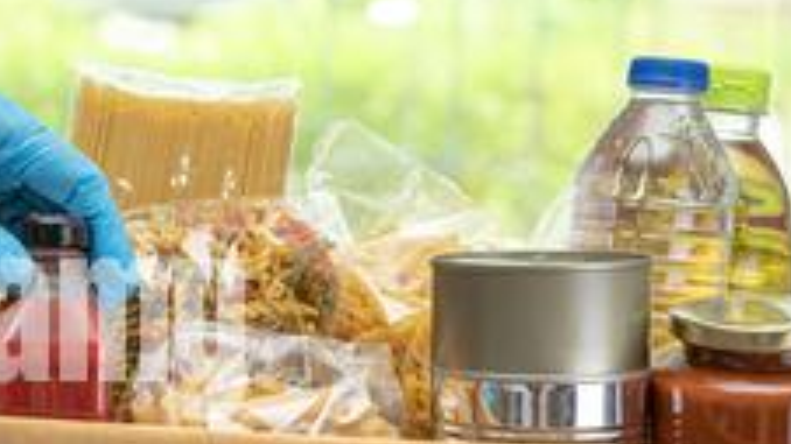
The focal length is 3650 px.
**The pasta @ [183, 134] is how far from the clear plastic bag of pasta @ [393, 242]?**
About 0.4 ft, straight-line.

